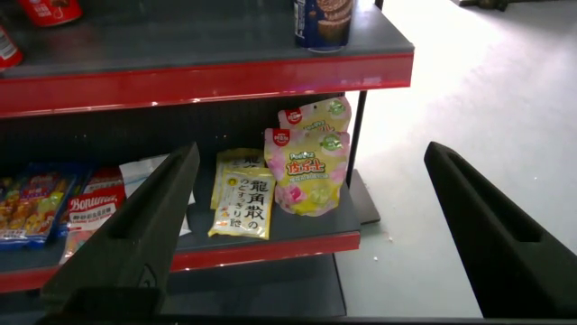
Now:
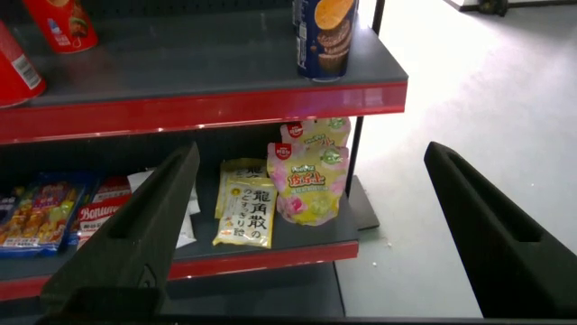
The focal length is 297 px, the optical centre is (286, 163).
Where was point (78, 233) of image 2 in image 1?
[68, 224]
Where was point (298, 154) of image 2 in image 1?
[297, 141]
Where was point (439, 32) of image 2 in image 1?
[439, 26]
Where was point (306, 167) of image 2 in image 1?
[305, 154]
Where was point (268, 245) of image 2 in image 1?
[265, 236]
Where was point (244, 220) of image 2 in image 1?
[241, 211]
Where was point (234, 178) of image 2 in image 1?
[231, 168]
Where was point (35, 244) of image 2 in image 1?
[22, 236]
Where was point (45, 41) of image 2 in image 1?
[24, 13]
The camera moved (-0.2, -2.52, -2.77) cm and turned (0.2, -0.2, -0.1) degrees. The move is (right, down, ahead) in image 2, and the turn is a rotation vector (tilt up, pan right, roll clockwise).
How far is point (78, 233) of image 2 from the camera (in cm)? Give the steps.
Match in image 1: (68, 224)
Lens distortion: small
Without the rotation = (68, 224) rotated by (-0.2, 0.2, 0.1) degrees = (69, 225)
Disparity in x = 69 - 78 = -9 px, too small to triangulate
Estimated depth ~ 70.9 cm
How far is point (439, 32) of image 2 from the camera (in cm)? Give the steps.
Match in image 1: (439, 26)
Lens distortion: small
Without the rotation = (439, 26) rotated by (-0.2, 0.2, 0.1) degrees = (440, 27)
Disparity in y = 27 - 32 = -5 px, too small to triangulate
Estimated depth ~ 286.5 cm
